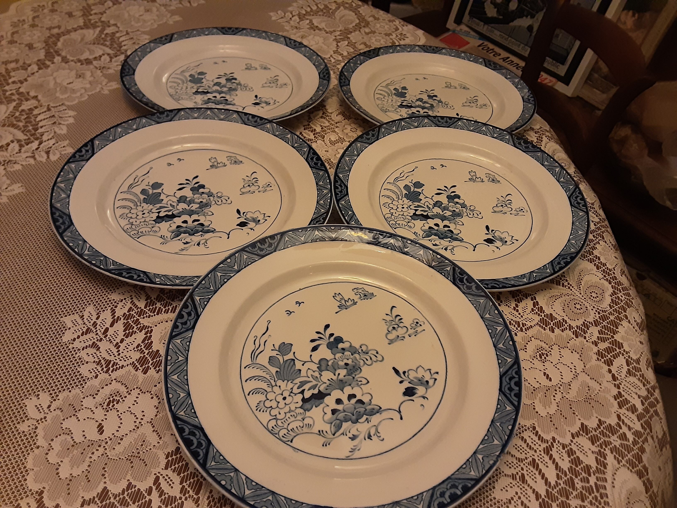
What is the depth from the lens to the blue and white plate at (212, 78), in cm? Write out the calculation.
Edge pixels: (123, 63), (330, 80)
Real size across the view ≈ 25.9 cm
Size in the image = √((330 − 123)² + (80 − 63)²) = 208 px
Focal length ≈ 550 px
Depth = focal length × real size ÷ size in the image = 550 × 25.9 ÷ 208 = 68.5 cm
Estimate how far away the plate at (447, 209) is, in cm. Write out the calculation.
Edge pixels: (350, 143), (582, 251)
Real size across the view ≈ 25.7 cm
Size in the image = √((582 − 350)² + (251 − 143)²) = 256 px
Depth = focal length × real size ÷ size in the image = 550 × 25.7 ÷ 256 = 55.2 cm
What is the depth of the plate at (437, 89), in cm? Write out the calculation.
Edge pixels: (338, 82), (532, 92)
Real size across the view ≈ 25.1 cm
Size in the image = √((532 − 338)² + (92 − 82)²) = 194 px
Depth = focal length × real size ÷ size in the image = 550 × 25.1 ÷ 194 = 71.2 cm
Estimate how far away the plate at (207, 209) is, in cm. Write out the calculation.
Edge pixels: (68, 250), (303, 138)
Real size across the view ≈ 24.6 cm
Size in the image = √((303 − 68)² + (250 − 138)²) = 260 px
Depth = focal length × real size ÷ size in the image = 550 × 24.6 ÷ 260 = 52.0 cm
